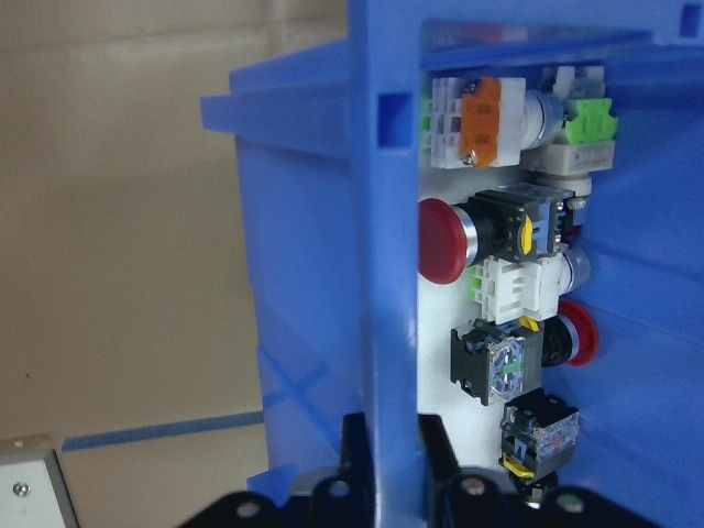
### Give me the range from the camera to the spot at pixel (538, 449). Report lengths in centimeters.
~29.1 centimeters

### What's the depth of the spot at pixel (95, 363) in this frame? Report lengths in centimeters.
~33.1 centimeters

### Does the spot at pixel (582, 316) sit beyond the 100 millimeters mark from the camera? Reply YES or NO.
YES

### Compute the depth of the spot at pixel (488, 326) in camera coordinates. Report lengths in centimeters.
~27.3 centimeters

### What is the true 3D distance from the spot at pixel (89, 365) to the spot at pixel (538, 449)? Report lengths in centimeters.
~28.4 centimeters

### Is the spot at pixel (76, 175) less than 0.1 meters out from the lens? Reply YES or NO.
NO

